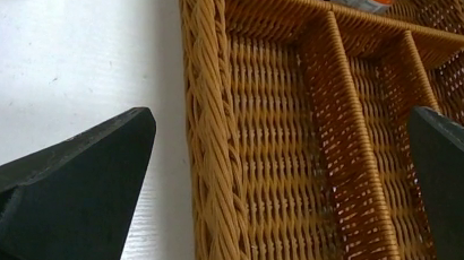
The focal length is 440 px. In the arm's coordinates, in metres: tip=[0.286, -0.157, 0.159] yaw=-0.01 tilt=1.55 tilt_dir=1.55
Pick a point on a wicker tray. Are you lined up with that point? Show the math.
Wicker tray: at (315, 242)
Going straight down, the gripper lands at: (150, 234)
Gap right in the picture ≈ 0.106 m
Gap up in the picture ≈ 0.009 m
Picture right, in the arm's axes = (cos(yaw), sin(yaw)) = (cos(-0.01), sin(-0.01)) = (1.000, -0.010)
Picture up, in the arm's axes = (-sin(yaw), cos(yaw)) = (0.010, 1.000)
Move = gap right × picture right + gap up × picture up = 0.106 × (1.000, -0.010) + 0.009 × (0.010, 1.000) = (0.106, 0.008) m
Goal = tip + move = (0.286, -0.157) + (0.106, 0.008) = (0.392, -0.149) m
Length of the move = √(0.106² + 0.008²) = 0.106 m
Lined up (within 0.02 m)? 0.106 ≥ 0.02, so no
